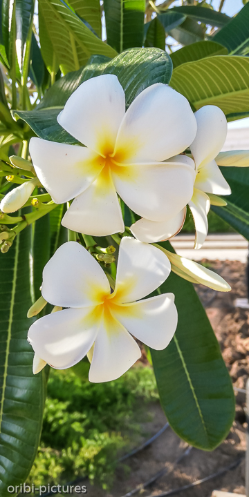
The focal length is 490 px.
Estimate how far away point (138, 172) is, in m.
0.245
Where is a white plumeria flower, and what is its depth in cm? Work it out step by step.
Position in the image: (118, 156)
Opposite edges: (52, 197), (190, 109)
Size in pixels = √((190 − 52)² + (197 − 109)²) = 164 px
Physical size ≈ 8.1 cm
Depth = focal length × physical size ÷ size in pixels = 490 × 8.1 ÷ 164 = 24.2 cm
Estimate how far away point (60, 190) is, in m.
0.237
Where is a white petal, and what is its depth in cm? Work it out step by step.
Position in the image: (156, 125)
Opposite edges: (124, 157), (185, 98)
Size in pixels = √((185 − 124)² + (157 − 98)²) = 85 px
Physical size ≈ 4.1 cm
Depth = focal length × physical size ÷ size in pixels = 490 × 4.1 ÷ 85 = 23.6 cm
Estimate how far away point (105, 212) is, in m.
0.248
